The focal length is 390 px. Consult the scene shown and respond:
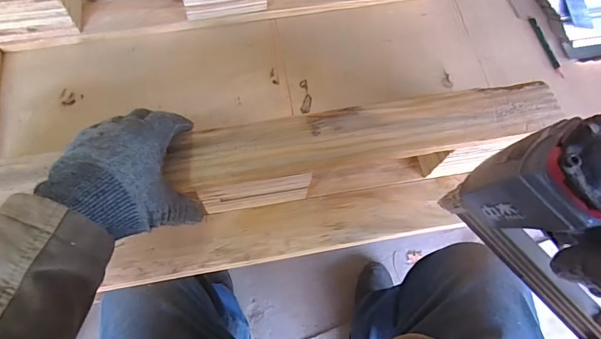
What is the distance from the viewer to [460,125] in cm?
40.5

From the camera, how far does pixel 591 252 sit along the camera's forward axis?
10.00 inches

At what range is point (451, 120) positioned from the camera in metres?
0.40

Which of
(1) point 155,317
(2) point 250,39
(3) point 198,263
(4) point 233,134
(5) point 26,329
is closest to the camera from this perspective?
(5) point 26,329

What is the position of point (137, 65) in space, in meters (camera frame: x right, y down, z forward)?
(-0.234, -0.149, 0.534)

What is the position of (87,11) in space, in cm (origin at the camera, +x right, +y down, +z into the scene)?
(-31.4, -23.2, 54.2)

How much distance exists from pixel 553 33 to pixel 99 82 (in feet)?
2.18

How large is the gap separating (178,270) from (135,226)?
5.92 inches

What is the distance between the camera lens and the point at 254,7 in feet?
1.82

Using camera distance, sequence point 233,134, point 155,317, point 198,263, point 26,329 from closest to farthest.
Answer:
point 26,329
point 233,134
point 198,263
point 155,317

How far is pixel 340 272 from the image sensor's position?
3.360 ft

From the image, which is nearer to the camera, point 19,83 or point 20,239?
point 20,239

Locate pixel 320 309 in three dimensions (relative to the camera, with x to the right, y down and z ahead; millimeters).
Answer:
(49, 356, 997)

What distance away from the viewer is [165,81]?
0.53 metres

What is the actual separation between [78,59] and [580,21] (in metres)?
0.72

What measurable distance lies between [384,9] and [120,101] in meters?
0.42

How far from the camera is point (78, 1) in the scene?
1.760 ft

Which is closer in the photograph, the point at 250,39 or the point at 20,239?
the point at 20,239

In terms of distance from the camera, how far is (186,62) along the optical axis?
544 millimetres

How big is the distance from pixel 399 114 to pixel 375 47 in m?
0.23

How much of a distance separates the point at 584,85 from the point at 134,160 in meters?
0.60

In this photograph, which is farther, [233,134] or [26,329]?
[233,134]

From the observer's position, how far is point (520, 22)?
60.8 centimetres
